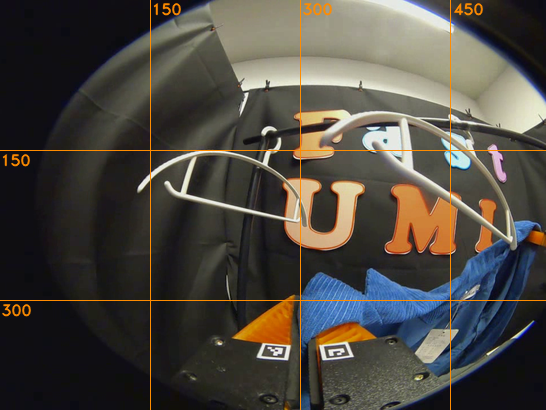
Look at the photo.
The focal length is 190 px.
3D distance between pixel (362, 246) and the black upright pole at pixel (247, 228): 484mm.
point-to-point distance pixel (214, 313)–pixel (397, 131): 1209mm.
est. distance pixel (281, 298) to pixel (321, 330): 687mm.
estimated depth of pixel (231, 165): 831mm.
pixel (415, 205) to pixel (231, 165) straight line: 828mm.
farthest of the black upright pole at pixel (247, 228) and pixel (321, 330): The black upright pole at pixel (247, 228).
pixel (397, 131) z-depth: 620mm.
